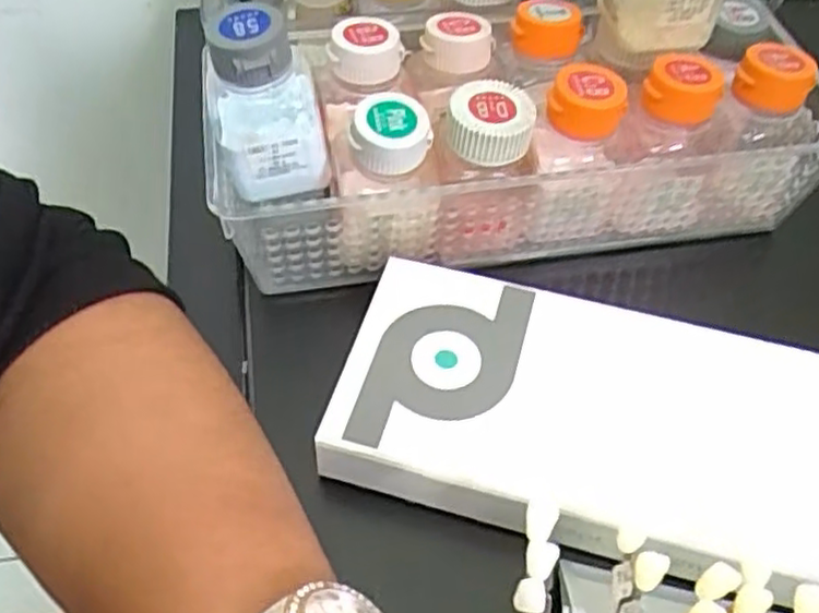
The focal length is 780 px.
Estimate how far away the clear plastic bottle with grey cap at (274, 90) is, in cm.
29.9
